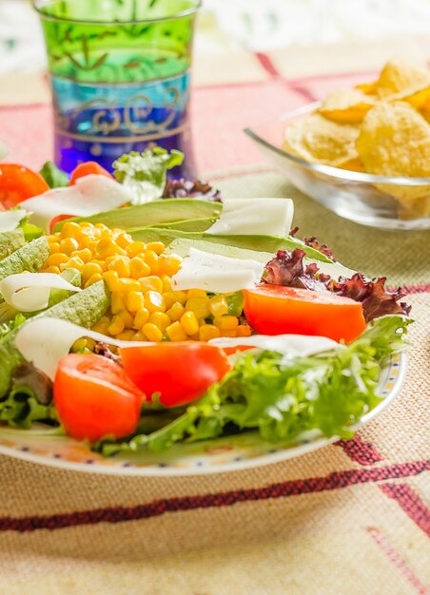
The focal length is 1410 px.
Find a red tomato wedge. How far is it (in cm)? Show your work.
Location: (302, 313)
Edge pixels: (244, 304), (364, 321)
Size in pixels = √((364 − 244)² + (321 − 304)²) = 121 px
Actual size ≈ 5.3 cm
Distance = focal length × actual size / size in pixels = 1410 × 5.3 / 121 = 61.8 cm
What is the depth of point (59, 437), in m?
0.569
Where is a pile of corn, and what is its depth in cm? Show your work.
Location: (139, 286)
Edge pixels: (51, 235), (247, 335)
Size in pixels = √((247 − 51)² + (335 − 235)²) = 220 px
Actual size ≈ 10.0 cm
Distance = focal length × actual size / size in pixels = 1410 × 10.0 / 220 = 64.1 cm
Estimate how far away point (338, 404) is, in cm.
56.6
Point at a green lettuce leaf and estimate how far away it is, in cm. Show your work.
Location: (286, 394)
Edge pixels: (107, 454), (403, 346)
Size in pixels = √((403 − 107)² + (454 − 346)²) = 315 px
Actual size ≈ 12.7 cm
Distance = focal length × actual size / size in pixels = 1410 × 12.7 / 315 = 56.8 cm
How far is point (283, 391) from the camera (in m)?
0.567
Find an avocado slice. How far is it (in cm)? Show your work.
Location: (225, 240)
Edge pixels: (130, 231), (330, 261)
Size in pixels = √((330 − 130)² + (261 − 231)²) = 202 px
Actual size ≈ 10.0 cm
Distance = focal length × actual size / size in pixels = 1410 × 10.0 / 202 = 69.8 cm
